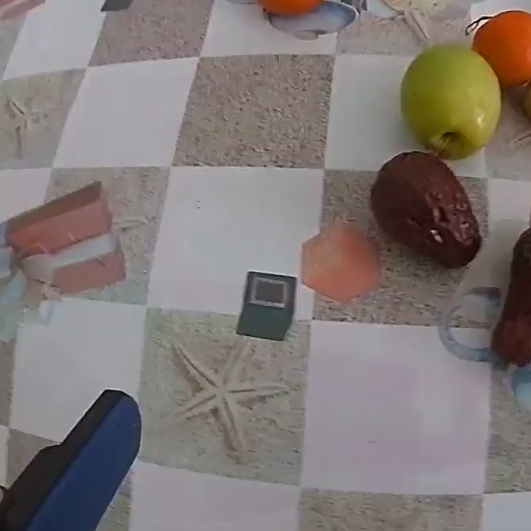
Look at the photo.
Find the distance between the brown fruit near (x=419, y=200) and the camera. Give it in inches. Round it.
6 inches.
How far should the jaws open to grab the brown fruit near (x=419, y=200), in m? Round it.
0.04 meters.
